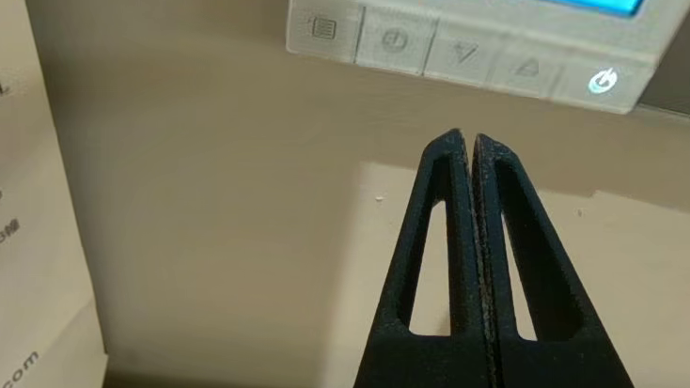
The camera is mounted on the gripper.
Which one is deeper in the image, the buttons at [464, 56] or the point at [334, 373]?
The point at [334, 373].
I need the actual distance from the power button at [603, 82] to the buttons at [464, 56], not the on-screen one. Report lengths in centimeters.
Roughly 3.6 centimeters.
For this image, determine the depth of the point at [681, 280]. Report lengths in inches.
Roughly 8.7 inches.
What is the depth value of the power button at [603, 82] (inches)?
Roughly 5.6 inches.
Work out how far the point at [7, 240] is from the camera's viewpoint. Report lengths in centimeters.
Roughly 17.4 centimeters.
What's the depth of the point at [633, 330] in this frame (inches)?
Roughly 9.6 inches.
